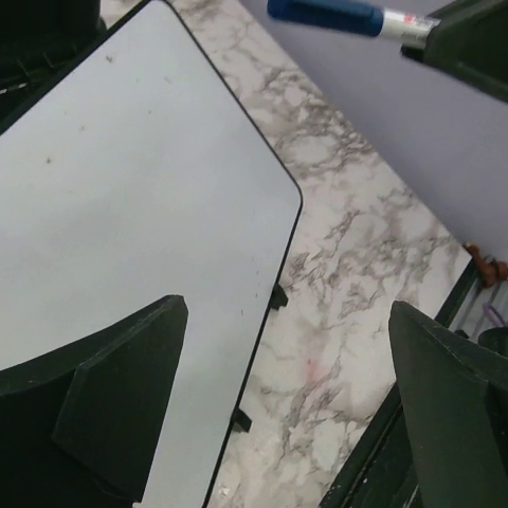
Question: Is the blue cap less than 0.2 metres from where the fingers end? Answer yes or no.
Answer: yes

Question: For alignment with the whiteboard at [135, 189], is a left correction of the hand required? Answer yes or no.
Answer: yes

Question: Would moving the gripper 0.1 metres in its pointing direction leave it still before the whiteboard at [135, 189]? Answer yes or no.
Answer: yes

